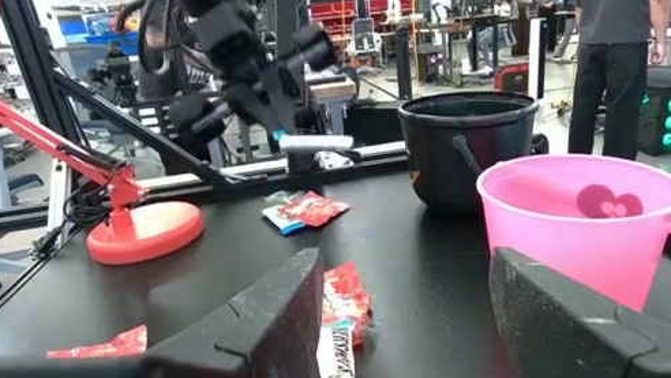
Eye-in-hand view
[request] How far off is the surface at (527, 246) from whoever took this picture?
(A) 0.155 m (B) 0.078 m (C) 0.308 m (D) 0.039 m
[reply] (C) 0.308 m
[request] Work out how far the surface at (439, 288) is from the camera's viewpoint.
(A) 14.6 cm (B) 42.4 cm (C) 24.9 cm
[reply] (B) 42.4 cm
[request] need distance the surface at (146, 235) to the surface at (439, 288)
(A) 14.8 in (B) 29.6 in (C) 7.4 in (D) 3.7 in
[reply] (A) 14.8 in
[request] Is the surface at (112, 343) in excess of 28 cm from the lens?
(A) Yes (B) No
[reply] (A) Yes
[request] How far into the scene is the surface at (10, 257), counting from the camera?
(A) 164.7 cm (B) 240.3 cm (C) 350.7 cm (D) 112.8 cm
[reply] (B) 240.3 cm
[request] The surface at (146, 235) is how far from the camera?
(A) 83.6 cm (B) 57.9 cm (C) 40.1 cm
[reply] (B) 57.9 cm
